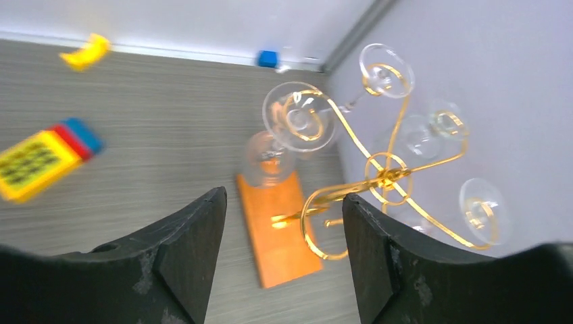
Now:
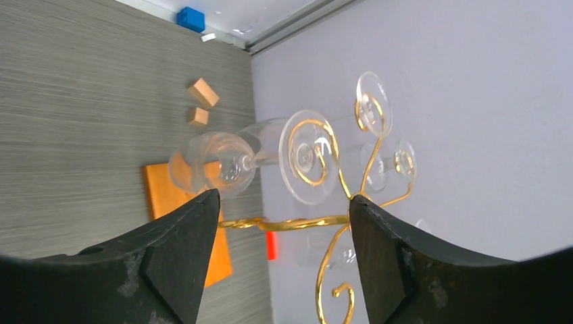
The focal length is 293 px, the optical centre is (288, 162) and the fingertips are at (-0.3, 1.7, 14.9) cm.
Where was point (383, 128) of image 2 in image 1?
[404, 89]
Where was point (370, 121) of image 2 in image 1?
[383, 86]
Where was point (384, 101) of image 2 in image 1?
[399, 64]
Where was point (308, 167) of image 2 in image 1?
[303, 126]
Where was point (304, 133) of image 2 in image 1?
[294, 101]
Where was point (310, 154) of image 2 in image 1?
[302, 115]
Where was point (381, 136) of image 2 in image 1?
[403, 97]
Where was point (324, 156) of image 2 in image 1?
[319, 115]
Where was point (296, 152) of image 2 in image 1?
[287, 116]
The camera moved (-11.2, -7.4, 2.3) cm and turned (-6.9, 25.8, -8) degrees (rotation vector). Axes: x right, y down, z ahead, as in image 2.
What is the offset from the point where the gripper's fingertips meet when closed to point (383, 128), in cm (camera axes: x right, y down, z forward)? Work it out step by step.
Match in image 1: (404, 89)
Lens distortion: small
Without the rotation = (404, 89) rotated by (6.9, -25.8, 8) degrees = (279, 64)
Parallax in x = 279 - 383 = -104 px
Pixels from centre = 279 - 288 = -9 px
Depth = (focal length * move right - pixels from centre * move ahead) / parallax = (293 * (-11.2) - (-9) * 2.3) / (-104) = (-3281.6 - (-20.7)) / (-104) = -3260.9 / (-104) = 31.4 cm
Right of the camera = (x - centre x) * depth / focal length = (383 - 288) * 31.4 / 293 = 10.2 cm
Down from the camera = (y - centre y) * depth / focal length = (128 - 162) * 31.4 / 293 = -3.6 cm
From the fingertips = (right, down, depth) - fingertips = (10.2, -3.6, 31.4) - (-0.3, 1.7, 14.9) = (10.5, -5.3, 16.5) cm
Is that point where the fingertips would close? no
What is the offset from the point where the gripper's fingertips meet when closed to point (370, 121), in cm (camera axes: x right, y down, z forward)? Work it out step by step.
Match in image 1: (383, 86)
Lens distortion: small
Without the rotation = (383, 86) rotated by (6.9, -25.8, 8) degrees = (261, 56)
Parallax in x = 261 - 370 = -109 px
Pixels from centre = 261 - 288 = -27 px
Depth = (focal length * move right - pixels from centre * move ahead) / parallax = (293 * (-11.2) - (-27) * 2.3) / (-109) = (-3281.6 - (-62.1)) / (-109) = -3219.5 / (-109) = 29.5 cm
Right of the camera = (x - centre x) * depth / focal length = (370 - 288) * 29.5 / 293 = 8.3 cm
Down from the camera = (y - centre y) * depth / focal length = (121 - 162) * 29.5 / 293 = -4.1 cm
From the fingertips = (right, down, depth) - fingertips = (8.3, -4.1, 29.5) - (-0.3, 1.7, 14.9) = (8.6, -5.8, 14.6) cm
Is that point where the fingertips would close? no
